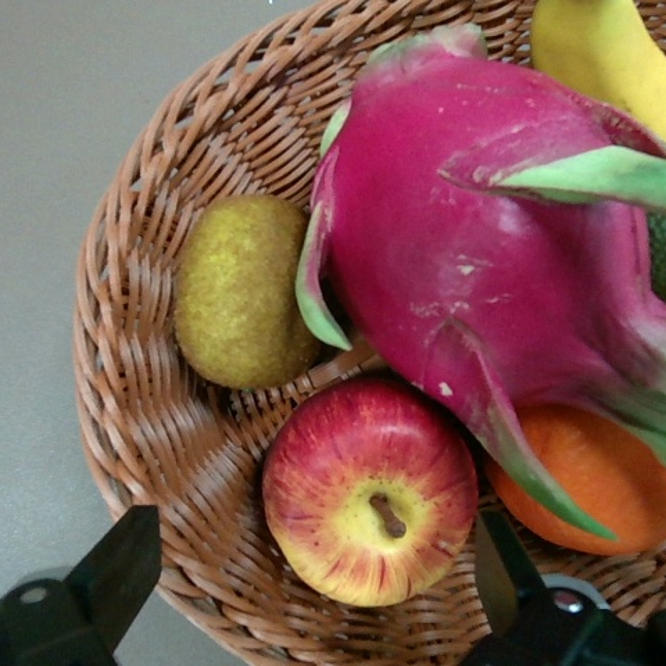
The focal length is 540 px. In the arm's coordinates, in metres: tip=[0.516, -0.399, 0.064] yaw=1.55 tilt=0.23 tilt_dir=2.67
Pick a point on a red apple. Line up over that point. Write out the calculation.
Red apple: pixel (371, 482)
Going straight down, the gripper lands at: (318, 542)
Error right in the image ≈ 0.016 m
Error up in the image ≈ 0.018 m
Image right, in the arm's axes = (cos(yaw), sin(yaw)) = (cos(1.55), sin(1.55)) = (0.021, 1.000)
Image up, in the arm's axes = (-sin(yaw), cos(yaw)) = (-1.000, 0.021)
Move = error right × image right + error up × image up = 0.016 × (0.021, 1.000) + 0.018 × (-1.000, 0.021) = (-0.018, 0.016) m
Goal = tip + move = (0.516, -0.399) + (-0.018, 0.016) = (0.498, -0.383) m
Length of the move = √((-0.018)² + 0.016²) = 0.024 m
Lined up before moving (within 0.02 m)? 0.024 ≥ 0.02, so no
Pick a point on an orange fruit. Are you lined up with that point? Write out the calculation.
Orange fruit: pixel (605, 468)
Going straight down, the gripper lands at: (318, 542)
Error right in the image ≈ 0.087 m
Error up in the image ≈ 0.021 m
Image right, in the arm's axes = (cos(yaw), sin(yaw)) = (cos(1.55), sin(1.55)) = (0.021, 1.000)
Image up, in the arm's axes = (-sin(yaw), cos(yaw)) = (-1.000, 0.021)
Move = error right × image right + error up × image up = 0.087 × (0.021, 1.000) + 0.021 × (-1.000, 0.021) = (-0.019, 0.087) m
Goal = tip + move = (0.516, -0.399) + (-0.019, 0.087) = (0.497, -0.312) m
Length of the move = √((-0.019)² + 0.087²) = 0.089 m
Lined up (within 0.02 m)? 0.089 ≥ 0.02, so no
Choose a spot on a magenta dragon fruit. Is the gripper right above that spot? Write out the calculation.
Magenta dragon fruit: pixel (482, 200)
Going straight down, the gripper lands at: (318, 542)
Error right in the image ≈ 0.040 m
Error up in the image ≈ 0.092 m
Image right, in the arm's axes = (cos(yaw), sin(yaw)) = (cos(1.55), sin(1.55)) = (0.021, 1.000)
Image up, in the arm's axes = (-sin(yaw), cos(yaw)) = (-1.000, 0.021)
Move = error right × image right + error up × image up = 0.040 × (0.021, 1.000) + 0.092 × (-1.000, 0.021) = (-0.091, 0.042) m
Goal = tip + move = (0.516, -0.399) + (-0.091, 0.042) = (0.425, -0.357) m
Length of the move = √((-0.091)² + 0.042²) = 0.100 m
Lined up (within 0.02 m)? 0.100 ≥ 0.02, so no
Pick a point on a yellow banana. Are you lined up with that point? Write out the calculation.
Yellow banana: pixel (593, 45)
Going straight down, the gripper lands at: (318, 542)
Error right in the image ≈ 0.097 m
Error up in the image ≈ 0.164 m
Image right, in the arm's axes = (cos(yaw), sin(yaw)) = (cos(1.55), sin(1.55)) = (0.021, 1.000)
Image up, in the arm's axes = (-sin(yaw), cos(yaw)) = (-1.000, 0.021)
Move = error right × image right + error up × image up = 0.097 × (0.021, 1.000) + 0.164 × (-1.000, 0.021) = (-0.162, 0.100) m
Goal = tip + move = (0.516, -0.399) + (-0.162, 0.100) = (0.354, -0.299) m
Length of the move = √((-0.162)² + 0.100²) = 0.190 m
Lined up (within 0.02 m)? 0.190 ≥ 0.02, so no
